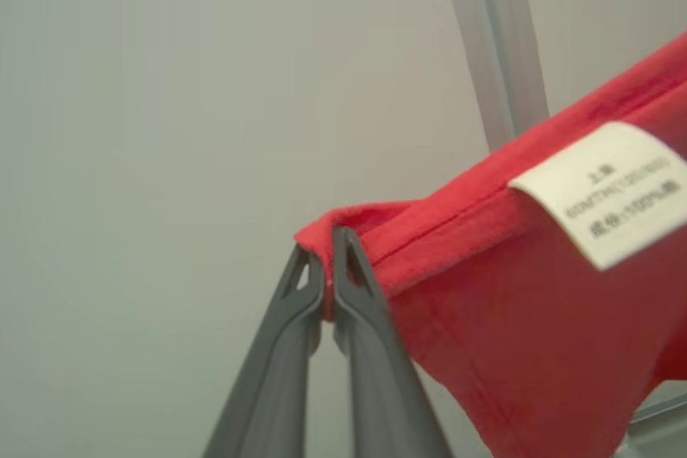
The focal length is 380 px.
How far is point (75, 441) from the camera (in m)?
0.456
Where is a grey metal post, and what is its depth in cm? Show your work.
Pixel: (496, 52)
Endpoints: (465, 50), (534, 33)
Span in the image = sqrt((534 - 465)**2 + (50 - 33)**2) = 71 px
Actual span ~ 6.8 cm
Distance from the camera = focal length * actual span / span in the image = 380 * 6.8 / 71 = 36.4 cm
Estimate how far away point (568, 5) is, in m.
0.369
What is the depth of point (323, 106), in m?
0.368
